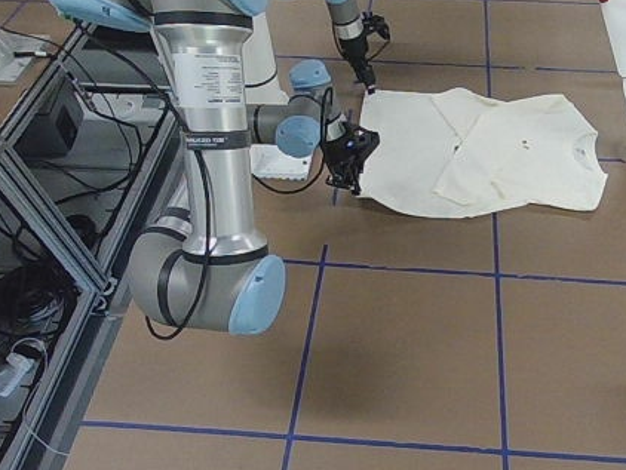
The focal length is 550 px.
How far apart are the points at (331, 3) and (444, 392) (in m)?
0.982
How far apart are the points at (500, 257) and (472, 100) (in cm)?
58.0
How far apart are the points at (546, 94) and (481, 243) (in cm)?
59.1
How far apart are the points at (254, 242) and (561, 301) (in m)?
0.720
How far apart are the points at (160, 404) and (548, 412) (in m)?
0.747
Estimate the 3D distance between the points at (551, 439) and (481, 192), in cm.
63.6
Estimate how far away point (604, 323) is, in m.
1.166
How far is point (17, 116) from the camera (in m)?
1.625
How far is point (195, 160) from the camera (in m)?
0.697
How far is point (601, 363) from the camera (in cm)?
111.6
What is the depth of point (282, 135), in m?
0.986
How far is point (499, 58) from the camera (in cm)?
172.1
